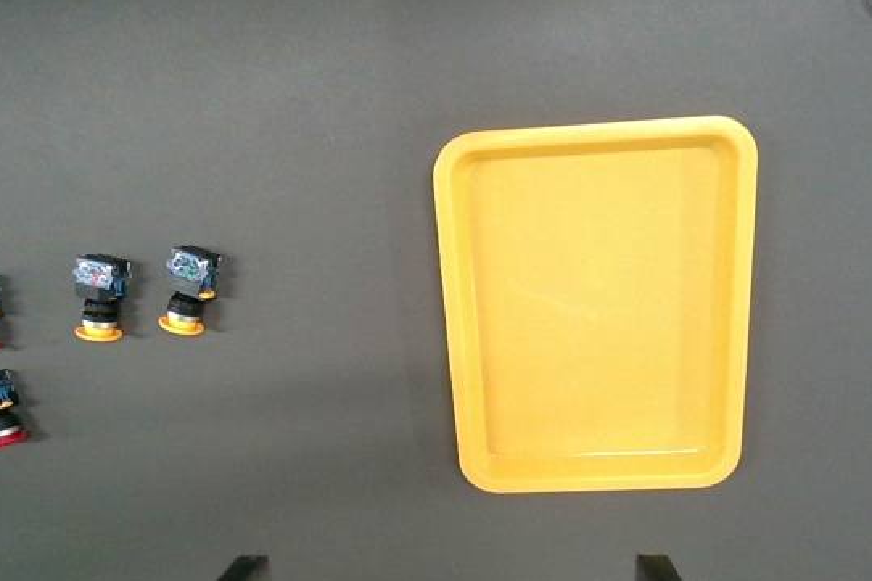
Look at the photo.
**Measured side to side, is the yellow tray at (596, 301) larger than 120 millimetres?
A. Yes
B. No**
A

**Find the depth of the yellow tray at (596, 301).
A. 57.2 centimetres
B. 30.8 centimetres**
A

